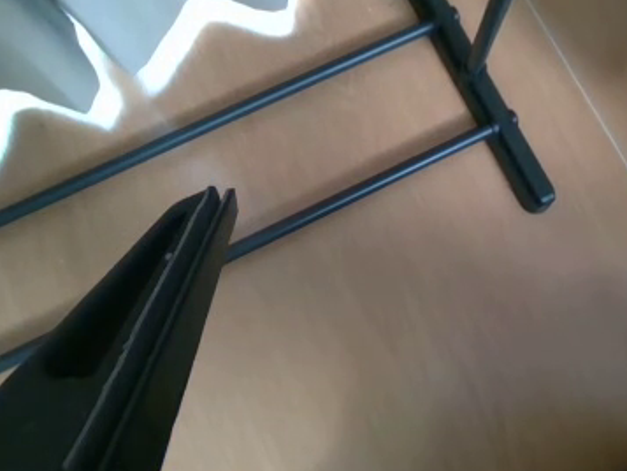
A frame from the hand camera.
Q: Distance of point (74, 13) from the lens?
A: Somewhere near 59.8 cm.
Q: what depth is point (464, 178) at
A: I'd estimate 72.3 cm.
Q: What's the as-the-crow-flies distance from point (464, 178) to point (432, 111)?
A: Roughly 9.9 cm in a straight line.
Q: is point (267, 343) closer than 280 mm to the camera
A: Nope.
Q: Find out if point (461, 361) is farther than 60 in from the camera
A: Nope.
